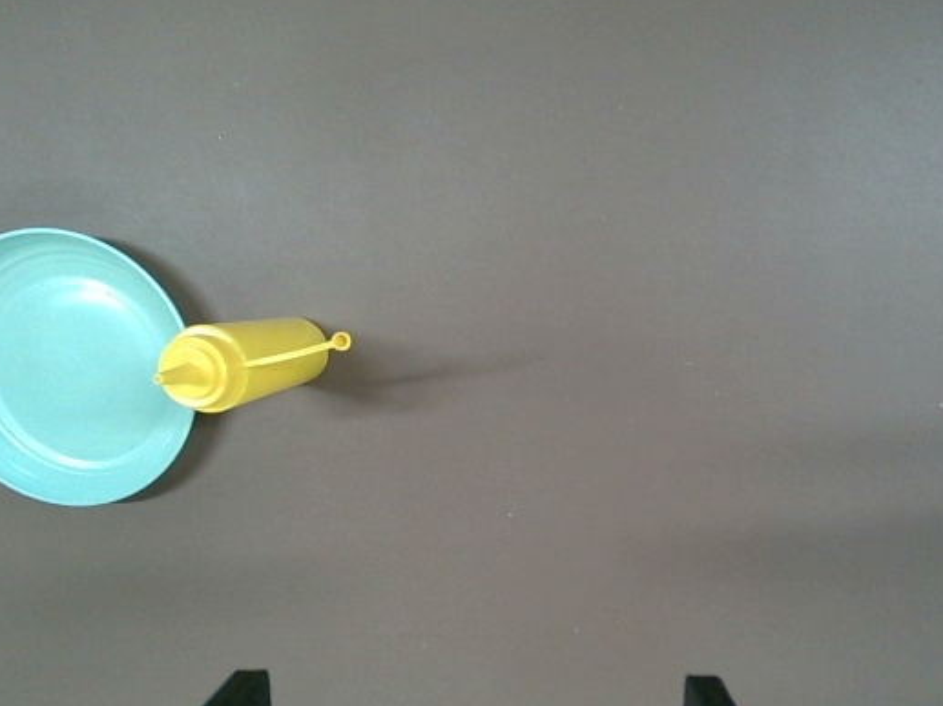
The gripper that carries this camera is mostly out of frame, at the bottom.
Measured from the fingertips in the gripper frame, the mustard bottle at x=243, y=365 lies 14.3 cm to the left, 7.1 cm up and 23.1 cm forward.
